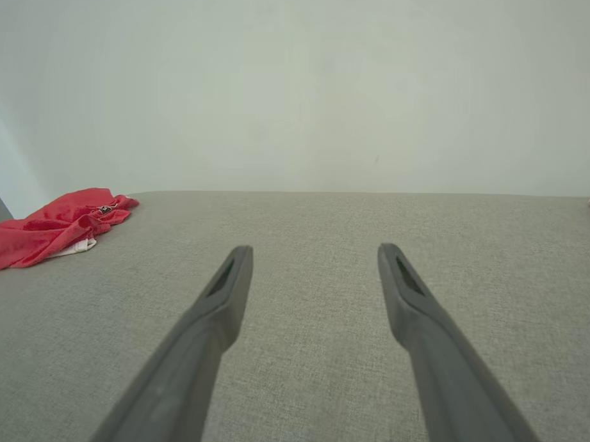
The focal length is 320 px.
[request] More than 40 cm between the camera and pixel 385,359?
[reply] no
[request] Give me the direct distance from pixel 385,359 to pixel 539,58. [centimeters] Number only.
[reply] 54.0
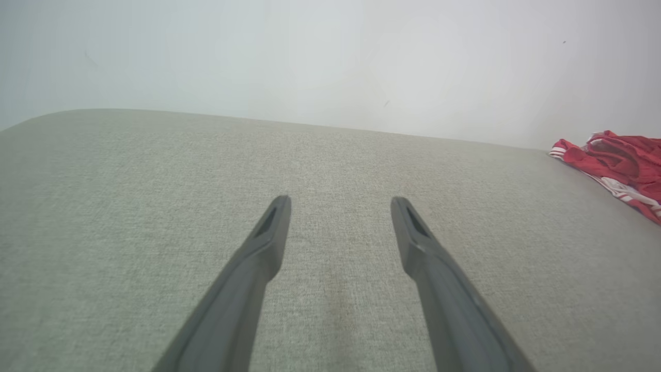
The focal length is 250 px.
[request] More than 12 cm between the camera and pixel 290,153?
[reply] yes
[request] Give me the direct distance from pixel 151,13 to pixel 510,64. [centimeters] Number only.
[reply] 74.6
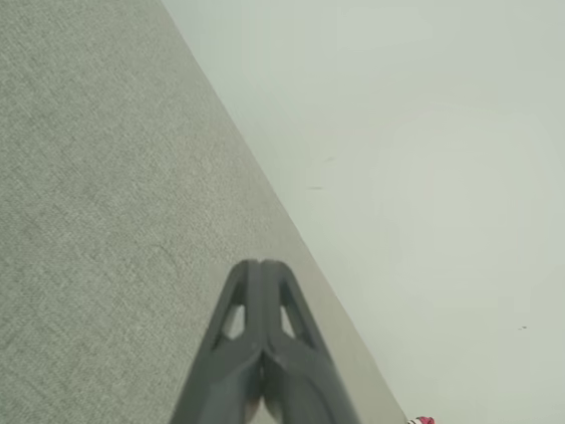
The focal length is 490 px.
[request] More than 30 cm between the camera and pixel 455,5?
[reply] yes
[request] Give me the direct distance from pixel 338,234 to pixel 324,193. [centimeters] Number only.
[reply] 7.4
